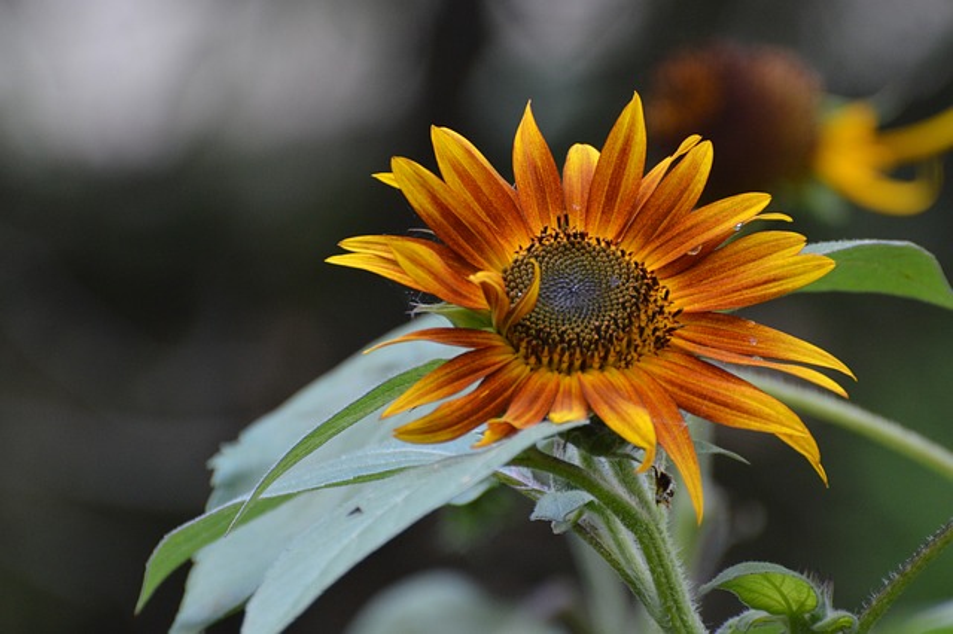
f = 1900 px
<question>Compute the depth of the flower disc florets at (587, 304) in camera coordinates. (in inches)</question>
<answer>17.8 inches or so.</answer>
<question>What distance separates the narrow pointed leaf at (338, 426) from the orange sunflower petal at (754, 340) (inches)?</question>
<answer>Somewhere around 3.8 inches.</answer>
<question>Is the sunflower at (596, 295) more than 29 inches from where the picture was taken?</question>
<answer>no</answer>
<question>What distance separates the spot at (524, 381) from the camera (inches)?</question>
<answer>16.6 inches.</answer>
